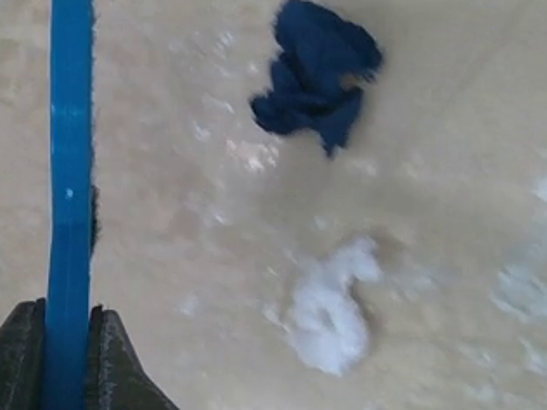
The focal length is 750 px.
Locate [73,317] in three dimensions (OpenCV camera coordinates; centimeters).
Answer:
(-3.4, 1.9, 12.5)

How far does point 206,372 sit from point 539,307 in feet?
0.437

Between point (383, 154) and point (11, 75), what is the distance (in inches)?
7.23

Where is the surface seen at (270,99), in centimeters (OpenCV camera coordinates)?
(-0.2, -4.0, 29.1)

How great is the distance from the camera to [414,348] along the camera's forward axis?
0.299m

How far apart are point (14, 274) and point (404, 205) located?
0.192 m

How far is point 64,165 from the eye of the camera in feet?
0.453

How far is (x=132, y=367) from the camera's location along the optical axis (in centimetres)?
10.6

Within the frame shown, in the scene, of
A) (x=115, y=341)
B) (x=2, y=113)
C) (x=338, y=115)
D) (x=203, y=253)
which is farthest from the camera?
(x=2, y=113)

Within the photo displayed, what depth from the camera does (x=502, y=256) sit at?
0.287 metres

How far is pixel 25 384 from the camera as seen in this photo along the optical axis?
95 millimetres

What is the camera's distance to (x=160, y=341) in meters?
0.335

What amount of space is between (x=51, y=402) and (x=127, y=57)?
24.6 cm

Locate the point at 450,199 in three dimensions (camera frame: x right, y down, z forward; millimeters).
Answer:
(62, -2, 291)

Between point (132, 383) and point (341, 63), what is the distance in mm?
204

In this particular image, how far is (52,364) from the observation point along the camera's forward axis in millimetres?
113

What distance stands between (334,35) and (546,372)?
14.0 cm

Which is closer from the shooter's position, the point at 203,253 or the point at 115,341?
the point at 115,341

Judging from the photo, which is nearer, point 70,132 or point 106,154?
point 70,132

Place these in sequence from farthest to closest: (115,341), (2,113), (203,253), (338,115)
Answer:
(2,113), (203,253), (338,115), (115,341)

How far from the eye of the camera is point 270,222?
31.4 centimetres

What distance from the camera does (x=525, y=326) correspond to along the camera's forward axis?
0.940 feet

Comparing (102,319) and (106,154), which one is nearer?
(102,319)
